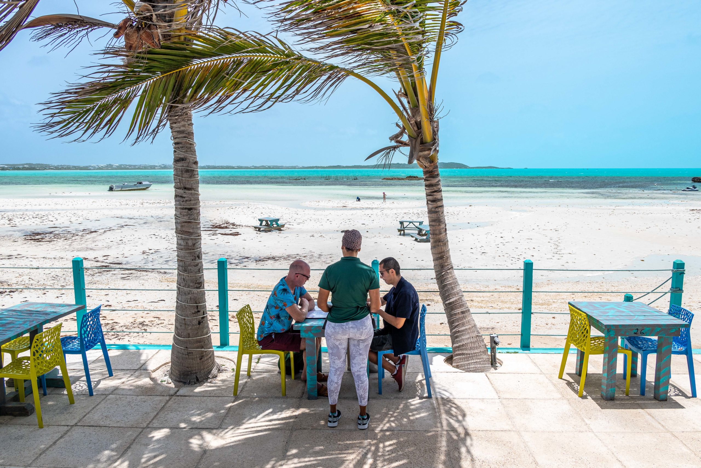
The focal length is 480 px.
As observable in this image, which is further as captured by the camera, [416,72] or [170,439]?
[416,72]

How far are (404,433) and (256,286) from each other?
678 centimetres

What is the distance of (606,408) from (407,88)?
3.50m

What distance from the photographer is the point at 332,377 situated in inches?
153

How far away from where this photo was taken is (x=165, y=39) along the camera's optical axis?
4.22 meters

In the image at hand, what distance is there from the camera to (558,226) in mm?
21062

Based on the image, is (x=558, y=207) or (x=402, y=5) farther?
(x=558, y=207)

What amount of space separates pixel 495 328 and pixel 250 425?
488 cm

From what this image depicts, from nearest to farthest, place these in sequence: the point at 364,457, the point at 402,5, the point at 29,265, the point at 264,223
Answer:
the point at 364,457, the point at 402,5, the point at 29,265, the point at 264,223

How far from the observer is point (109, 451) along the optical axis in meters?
3.56

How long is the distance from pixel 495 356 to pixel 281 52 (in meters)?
3.76

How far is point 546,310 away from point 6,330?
7.79m

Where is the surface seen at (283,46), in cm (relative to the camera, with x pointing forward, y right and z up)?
(402, -56, 156)

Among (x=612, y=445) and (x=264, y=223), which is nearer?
(x=612, y=445)

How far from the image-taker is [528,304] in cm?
568

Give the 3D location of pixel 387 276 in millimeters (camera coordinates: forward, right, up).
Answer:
(4148, 323, -369)

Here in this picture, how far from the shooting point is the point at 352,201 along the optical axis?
127 feet

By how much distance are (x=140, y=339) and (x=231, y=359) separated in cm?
235

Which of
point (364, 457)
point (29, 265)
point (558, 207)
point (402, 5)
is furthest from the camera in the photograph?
point (558, 207)

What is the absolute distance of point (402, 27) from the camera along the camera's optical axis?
13.7ft

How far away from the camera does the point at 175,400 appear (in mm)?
4414

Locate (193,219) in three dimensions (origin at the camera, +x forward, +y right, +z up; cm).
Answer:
(462, -151, 14)

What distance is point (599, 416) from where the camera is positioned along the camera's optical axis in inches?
159
